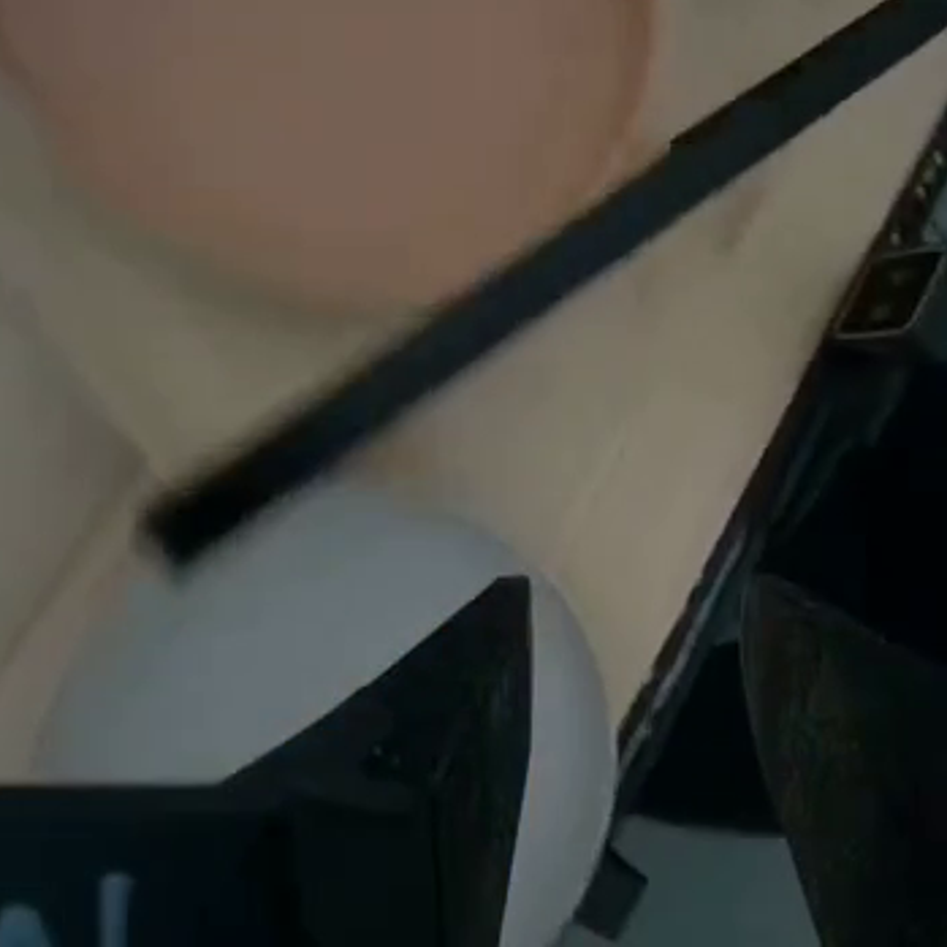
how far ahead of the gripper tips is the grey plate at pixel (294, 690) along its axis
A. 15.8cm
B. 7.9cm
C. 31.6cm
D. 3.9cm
A
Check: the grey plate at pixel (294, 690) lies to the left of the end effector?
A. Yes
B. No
A
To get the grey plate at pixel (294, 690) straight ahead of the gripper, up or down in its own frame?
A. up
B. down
B
